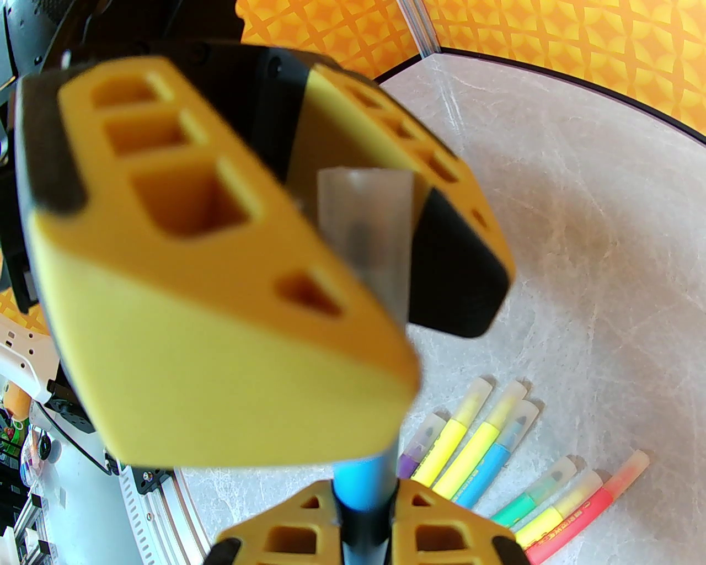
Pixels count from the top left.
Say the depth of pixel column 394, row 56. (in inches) Around 24.2in.
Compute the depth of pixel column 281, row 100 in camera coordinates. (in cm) Around 7.8cm.
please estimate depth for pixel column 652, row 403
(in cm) Around 19.0cm.
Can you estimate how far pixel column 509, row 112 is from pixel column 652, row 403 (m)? Around 0.387m.
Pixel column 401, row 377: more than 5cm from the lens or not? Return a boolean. False
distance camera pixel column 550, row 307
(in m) Around 0.264m.
